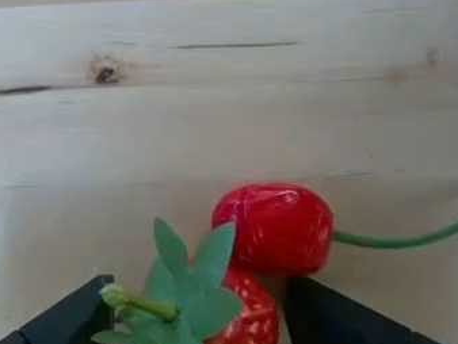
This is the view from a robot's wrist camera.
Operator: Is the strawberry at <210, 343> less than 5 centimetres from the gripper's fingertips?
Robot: Yes
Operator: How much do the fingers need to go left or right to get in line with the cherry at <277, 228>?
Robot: Right by 12 millimetres
